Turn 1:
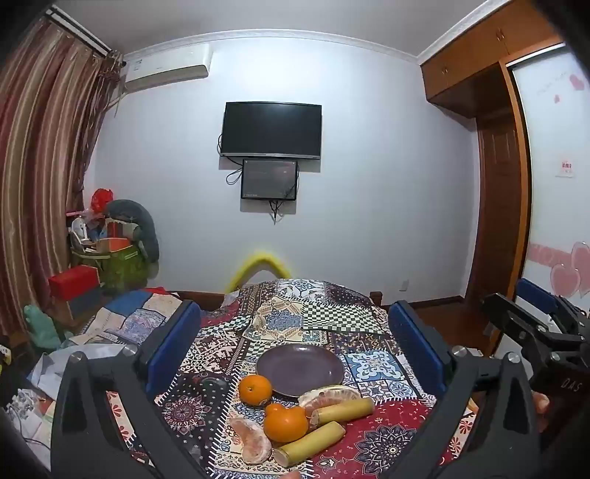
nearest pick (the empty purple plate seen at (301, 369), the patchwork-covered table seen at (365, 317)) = The empty purple plate
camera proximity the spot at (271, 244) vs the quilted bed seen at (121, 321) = The quilted bed seen at (121, 321)
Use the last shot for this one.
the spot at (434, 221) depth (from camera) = 5.9 feet
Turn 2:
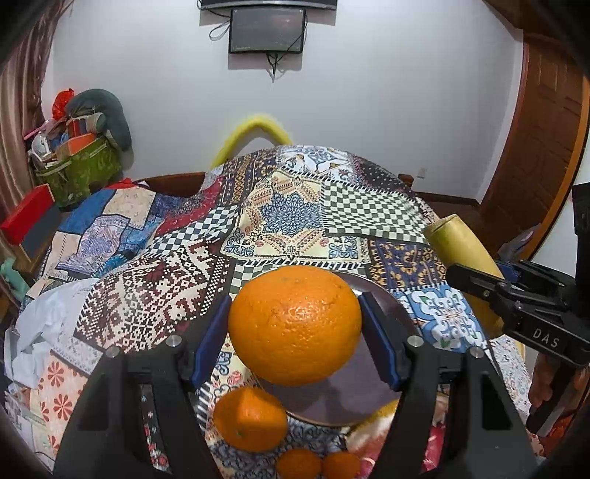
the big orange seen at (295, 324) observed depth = 0.3 feet
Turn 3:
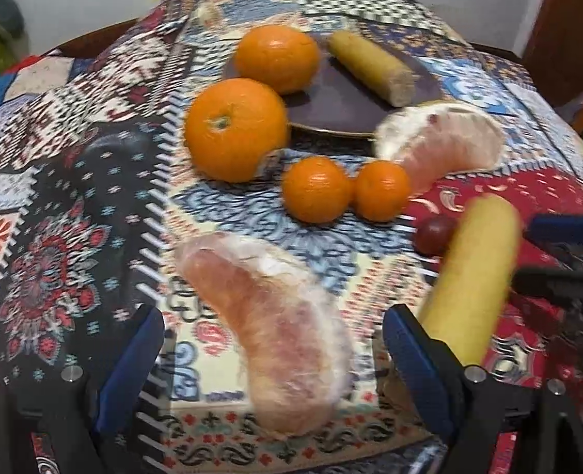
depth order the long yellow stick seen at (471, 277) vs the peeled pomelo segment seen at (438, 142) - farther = The peeled pomelo segment
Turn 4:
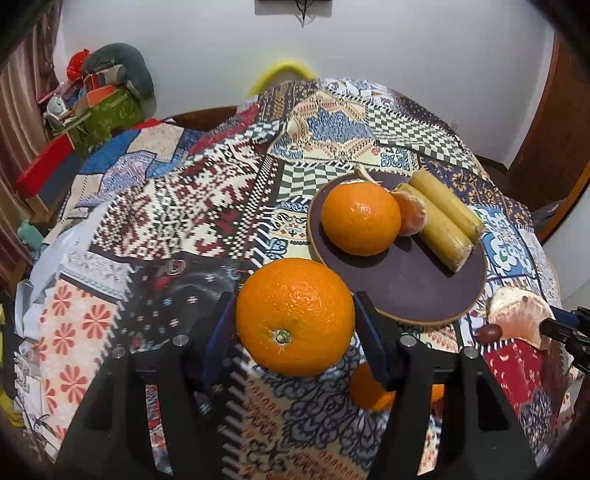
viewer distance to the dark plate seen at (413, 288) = 0.6 feet
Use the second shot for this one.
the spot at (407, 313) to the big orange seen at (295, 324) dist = 0.7 feet
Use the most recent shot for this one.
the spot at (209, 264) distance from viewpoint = 0.6 feet
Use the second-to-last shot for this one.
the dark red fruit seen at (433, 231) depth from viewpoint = 0.5 feet
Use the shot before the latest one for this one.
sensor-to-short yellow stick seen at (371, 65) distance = 0.7 feet
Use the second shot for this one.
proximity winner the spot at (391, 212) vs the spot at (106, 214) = The spot at (391, 212)
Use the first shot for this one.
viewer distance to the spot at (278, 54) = 4.8 feet
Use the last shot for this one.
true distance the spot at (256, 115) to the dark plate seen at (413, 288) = 1.5 feet
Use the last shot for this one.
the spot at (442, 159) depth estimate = 1.1 feet
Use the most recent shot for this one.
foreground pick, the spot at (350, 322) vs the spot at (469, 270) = The spot at (350, 322)
